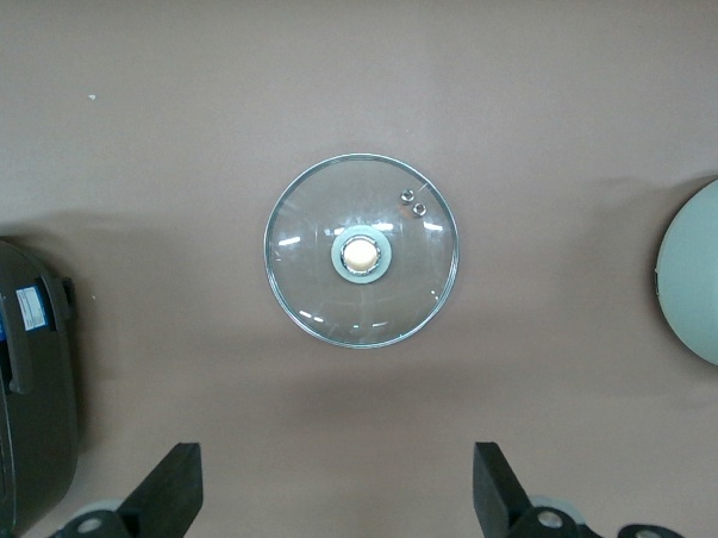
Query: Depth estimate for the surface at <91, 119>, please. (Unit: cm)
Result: It's about 56.3 cm away.
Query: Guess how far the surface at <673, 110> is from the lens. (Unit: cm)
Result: Close to 55.0 cm.
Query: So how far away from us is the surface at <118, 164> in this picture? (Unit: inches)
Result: That's 22.3 in.
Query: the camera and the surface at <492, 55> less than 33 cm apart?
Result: no
